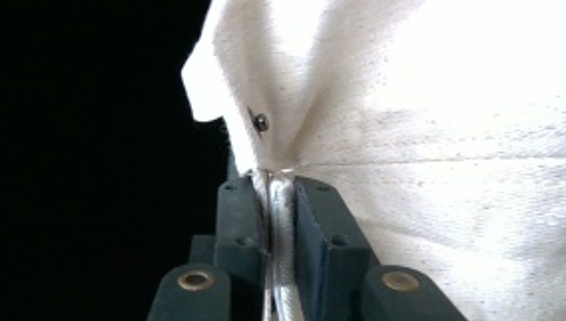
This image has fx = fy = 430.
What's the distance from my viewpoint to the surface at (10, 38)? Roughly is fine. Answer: 0.87 meters
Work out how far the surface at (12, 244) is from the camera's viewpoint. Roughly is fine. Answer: 0.89 meters
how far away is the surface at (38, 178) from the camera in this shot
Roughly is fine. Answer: 0.91 meters
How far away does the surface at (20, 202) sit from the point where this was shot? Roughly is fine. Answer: 0.90 meters
